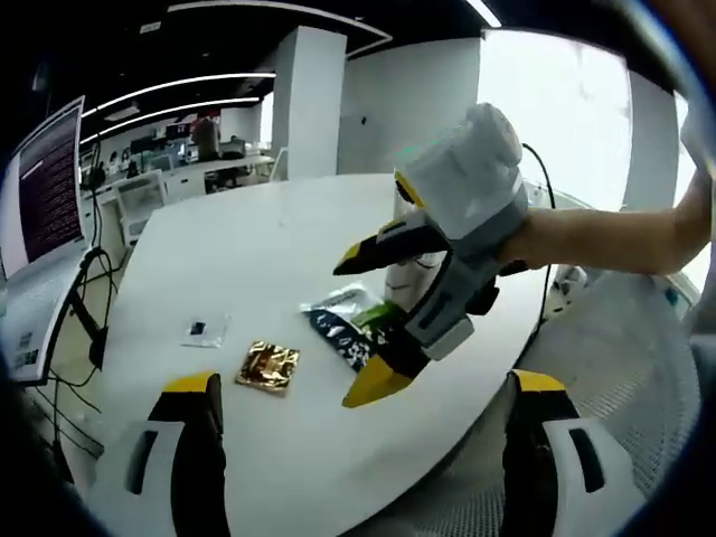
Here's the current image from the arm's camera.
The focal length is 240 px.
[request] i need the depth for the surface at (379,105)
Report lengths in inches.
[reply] ~108.5 inches.
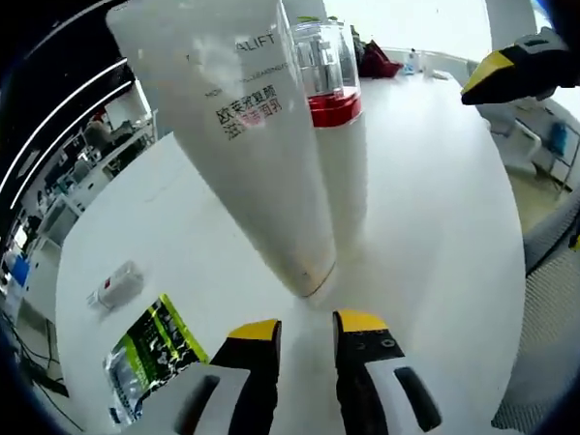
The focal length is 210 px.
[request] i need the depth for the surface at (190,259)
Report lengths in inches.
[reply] ~8.4 inches.
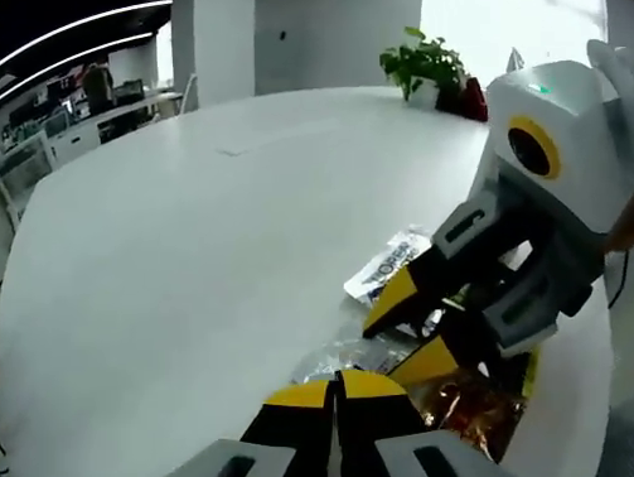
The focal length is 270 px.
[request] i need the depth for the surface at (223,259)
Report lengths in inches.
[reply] ~8.6 inches.
